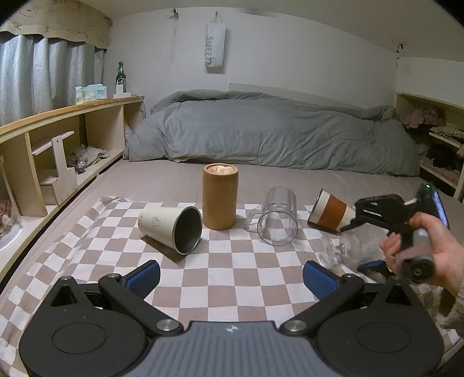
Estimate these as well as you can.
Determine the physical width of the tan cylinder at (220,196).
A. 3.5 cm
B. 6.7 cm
B
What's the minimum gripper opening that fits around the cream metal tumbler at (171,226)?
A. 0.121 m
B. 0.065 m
B
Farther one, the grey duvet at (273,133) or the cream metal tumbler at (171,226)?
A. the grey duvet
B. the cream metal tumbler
A
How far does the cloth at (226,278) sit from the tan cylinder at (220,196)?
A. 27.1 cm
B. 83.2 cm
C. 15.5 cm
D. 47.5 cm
C
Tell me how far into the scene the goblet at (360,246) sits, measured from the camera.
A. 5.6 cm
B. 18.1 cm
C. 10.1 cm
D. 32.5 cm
D
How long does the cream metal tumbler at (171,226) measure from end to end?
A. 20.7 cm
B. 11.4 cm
B
